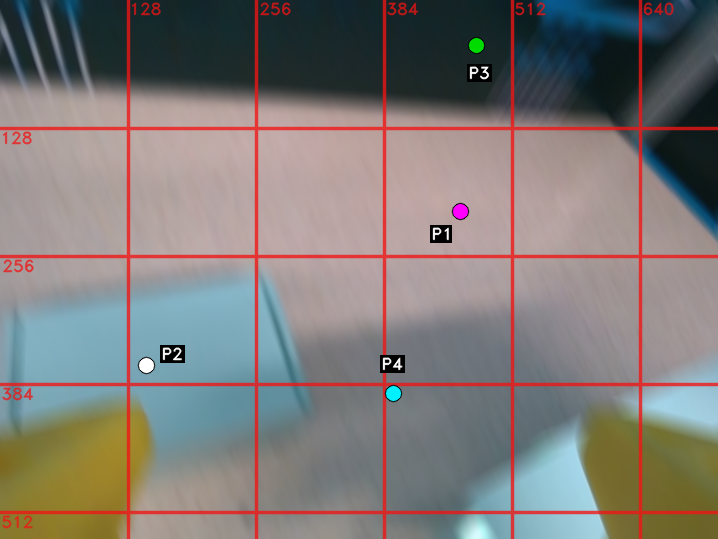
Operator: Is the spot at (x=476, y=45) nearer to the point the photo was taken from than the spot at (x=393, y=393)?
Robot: No.
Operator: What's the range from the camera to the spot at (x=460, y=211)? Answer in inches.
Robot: About 18.7 inches.
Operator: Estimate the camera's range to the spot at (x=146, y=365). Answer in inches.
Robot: About 9.8 inches.
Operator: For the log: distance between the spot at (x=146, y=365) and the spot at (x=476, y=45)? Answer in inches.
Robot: About 20.0 inches.
